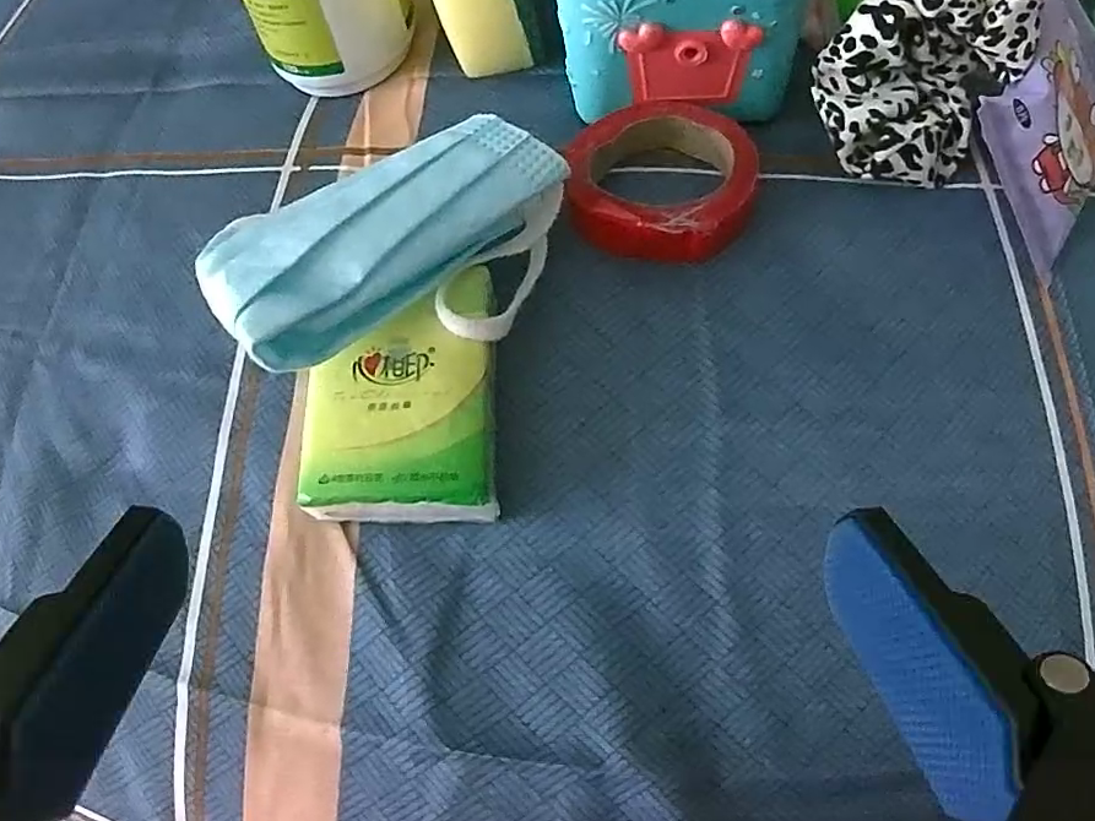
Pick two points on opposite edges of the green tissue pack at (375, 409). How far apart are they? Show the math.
True size ≈ 4.6 cm
Edge pixels: (305, 411), (491, 407)
Size in pixels = √((491 − 305)² + (411 − 407)²) = 186 px
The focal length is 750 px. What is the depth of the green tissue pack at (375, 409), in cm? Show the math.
Distance = focal length × true size / size in pixels = 750 × 4.6 / 186 = 18.5 cm
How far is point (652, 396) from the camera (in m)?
0.192
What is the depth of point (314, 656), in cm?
16.9
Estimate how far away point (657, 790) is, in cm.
14.0
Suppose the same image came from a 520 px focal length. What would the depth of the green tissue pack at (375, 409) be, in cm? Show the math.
Distance = focal length × true size / size in pixels = 520 × 4.6 / 186 = 12.9 cm
